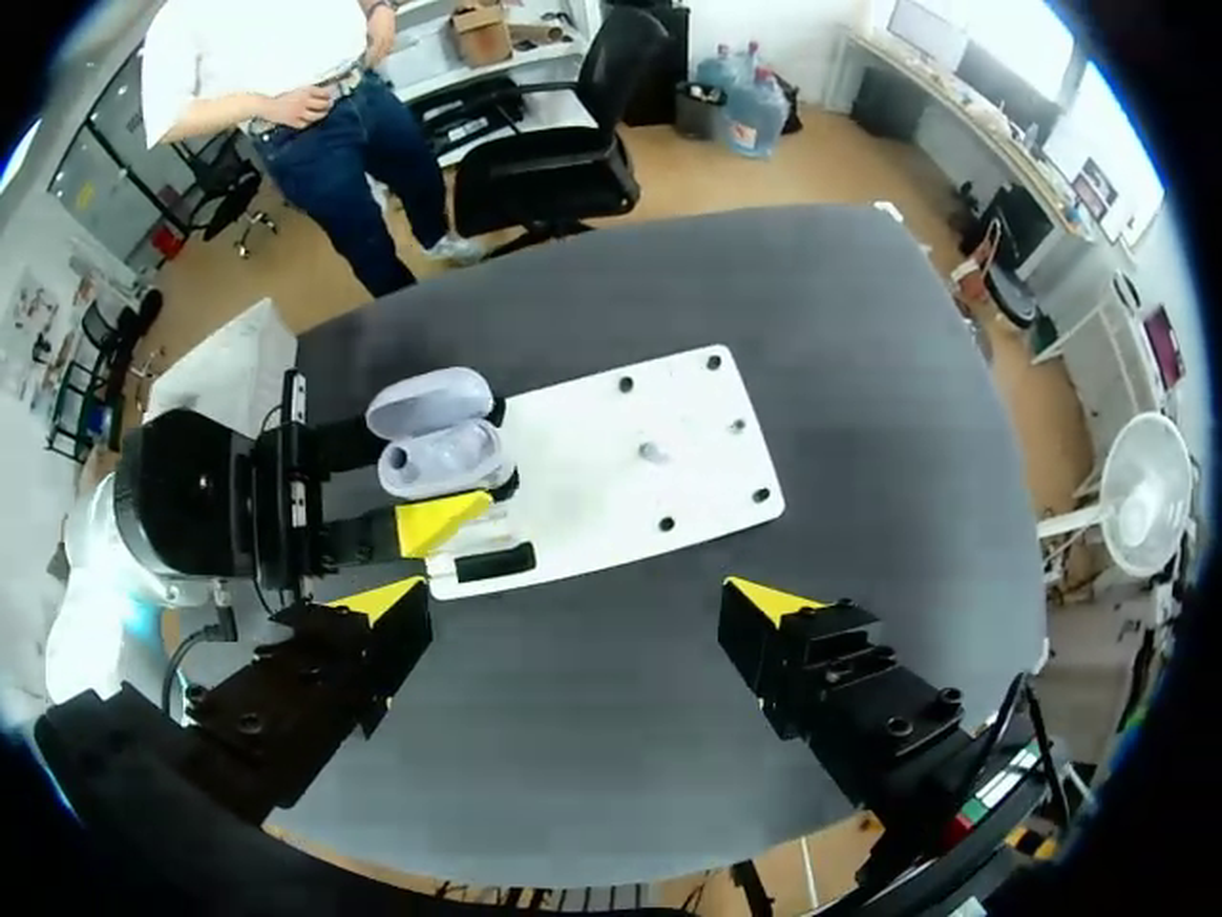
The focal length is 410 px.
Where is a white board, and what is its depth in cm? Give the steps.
Location: (613, 459)
Edges: (565, 382), (612, 565)
Size in the image = sqrt((612 - 565)^2 + (565 - 382)^2) = 189 px
Actual size: about 15.8 cm
Distance = focal length * actual size / size in the image = 410 * 15.8 / 189 = 34.3 cm
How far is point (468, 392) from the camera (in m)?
0.135
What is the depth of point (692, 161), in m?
1.485
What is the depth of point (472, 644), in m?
0.296
